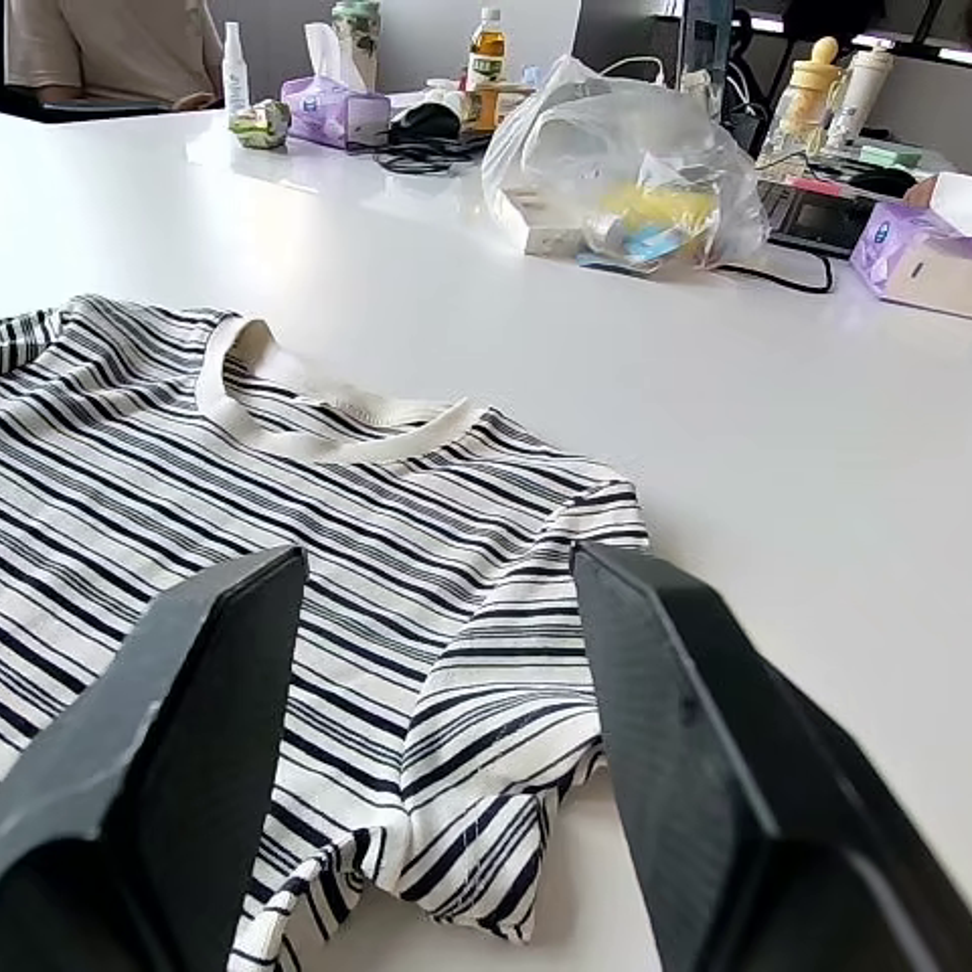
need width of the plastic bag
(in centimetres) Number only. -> 16.7
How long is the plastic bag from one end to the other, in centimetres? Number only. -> 27.3
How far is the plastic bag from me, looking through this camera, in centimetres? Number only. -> 58.3
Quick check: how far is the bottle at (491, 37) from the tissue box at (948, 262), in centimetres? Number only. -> 83.0
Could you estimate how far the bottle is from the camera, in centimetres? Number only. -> 102.4
